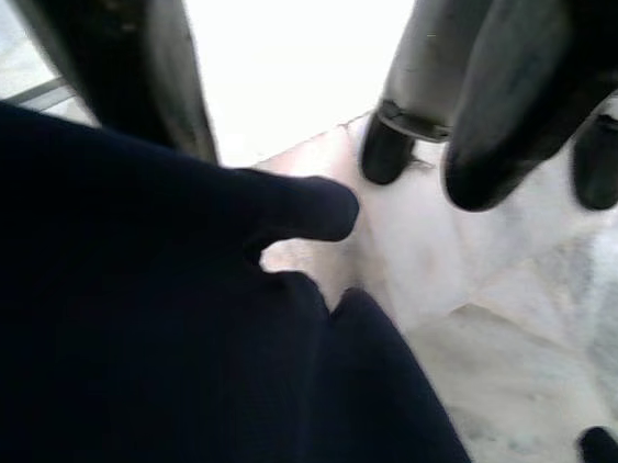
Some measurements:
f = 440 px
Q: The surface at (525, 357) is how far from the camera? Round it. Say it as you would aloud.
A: fifty-seven centimetres
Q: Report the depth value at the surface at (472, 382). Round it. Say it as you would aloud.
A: fifty-seven centimetres
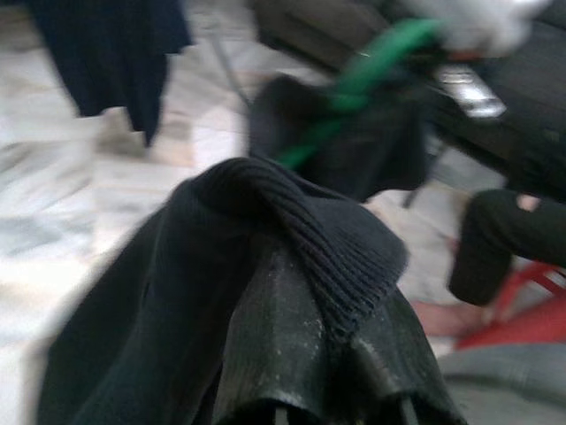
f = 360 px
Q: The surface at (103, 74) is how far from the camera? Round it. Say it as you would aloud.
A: ninety-one centimetres
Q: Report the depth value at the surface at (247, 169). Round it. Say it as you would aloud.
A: eight centimetres
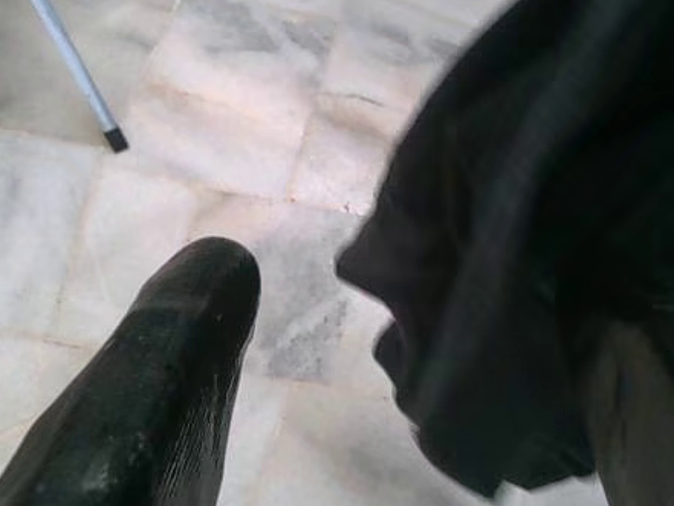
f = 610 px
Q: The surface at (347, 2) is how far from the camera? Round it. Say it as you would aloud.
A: ninety-eight centimetres
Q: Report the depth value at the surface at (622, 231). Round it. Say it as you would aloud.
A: nine centimetres
